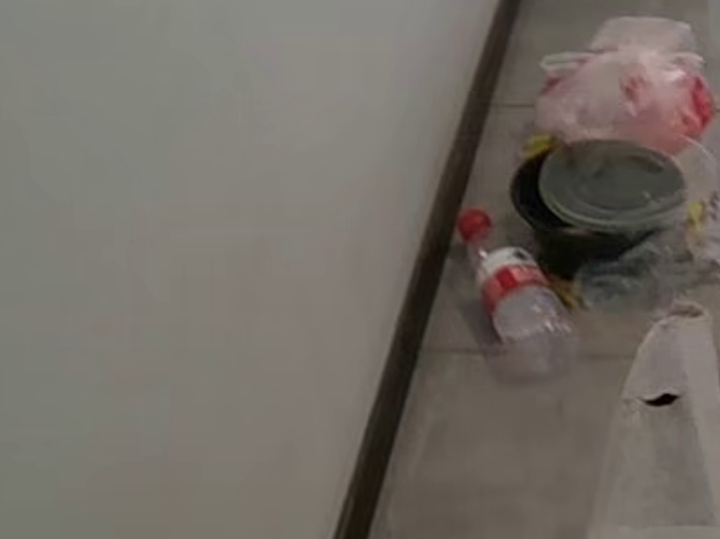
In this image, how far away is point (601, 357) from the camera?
40.98 inches

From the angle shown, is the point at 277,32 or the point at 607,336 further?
the point at 607,336

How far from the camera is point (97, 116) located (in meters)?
0.580

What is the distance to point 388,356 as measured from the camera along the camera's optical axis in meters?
1.030

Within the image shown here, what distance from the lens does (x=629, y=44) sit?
49.44 inches

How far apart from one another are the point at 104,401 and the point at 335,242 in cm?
33.9

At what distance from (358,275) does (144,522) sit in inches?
14.62

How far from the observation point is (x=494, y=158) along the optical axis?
1.309 m

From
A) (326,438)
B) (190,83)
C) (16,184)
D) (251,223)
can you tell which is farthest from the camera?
(326,438)

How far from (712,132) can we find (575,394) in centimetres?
42.9

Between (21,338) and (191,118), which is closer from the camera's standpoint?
(21,338)

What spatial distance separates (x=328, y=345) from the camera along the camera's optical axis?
0.885 meters

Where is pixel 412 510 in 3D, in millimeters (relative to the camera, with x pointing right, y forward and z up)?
(43, 948, -200)

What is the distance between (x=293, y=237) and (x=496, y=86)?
26.75 inches

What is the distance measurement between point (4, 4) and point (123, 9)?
0.318 ft

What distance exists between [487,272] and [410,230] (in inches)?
3.26

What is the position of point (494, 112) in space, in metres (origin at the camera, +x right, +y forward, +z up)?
(0.162, 1.380, 0.184)

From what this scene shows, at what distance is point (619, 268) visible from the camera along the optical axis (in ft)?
3.572

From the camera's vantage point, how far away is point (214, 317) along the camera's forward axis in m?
0.701

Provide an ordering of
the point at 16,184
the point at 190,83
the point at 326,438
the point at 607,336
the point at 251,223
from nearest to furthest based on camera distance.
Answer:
the point at 16,184
the point at 190,83
the point at 251,223
the point at 326,438
the point at 607,336

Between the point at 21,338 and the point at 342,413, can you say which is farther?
the point at 342,413

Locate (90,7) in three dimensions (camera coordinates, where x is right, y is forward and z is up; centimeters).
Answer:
(-11.7, 57.5, 11.6)

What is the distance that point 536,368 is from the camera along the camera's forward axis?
1.045m
